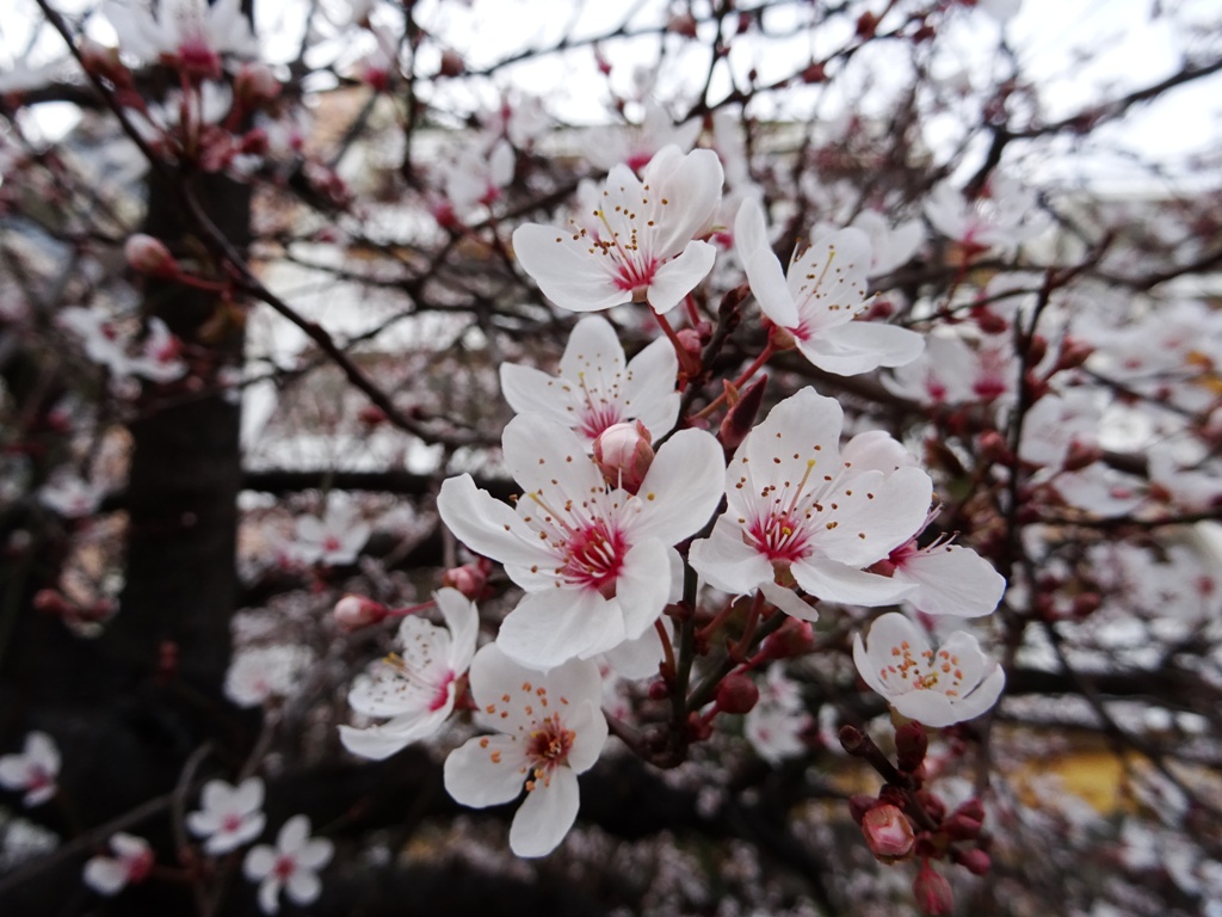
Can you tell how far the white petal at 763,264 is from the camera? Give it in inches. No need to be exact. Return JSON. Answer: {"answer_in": 3}
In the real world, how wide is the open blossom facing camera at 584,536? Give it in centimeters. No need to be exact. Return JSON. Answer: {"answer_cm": 2}
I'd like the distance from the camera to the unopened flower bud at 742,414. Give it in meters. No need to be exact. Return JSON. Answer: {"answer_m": 0.07}
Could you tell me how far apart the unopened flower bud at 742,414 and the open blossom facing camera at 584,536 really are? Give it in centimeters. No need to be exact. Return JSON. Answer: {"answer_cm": 2}
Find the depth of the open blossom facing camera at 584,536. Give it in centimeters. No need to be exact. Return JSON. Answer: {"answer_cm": 8}
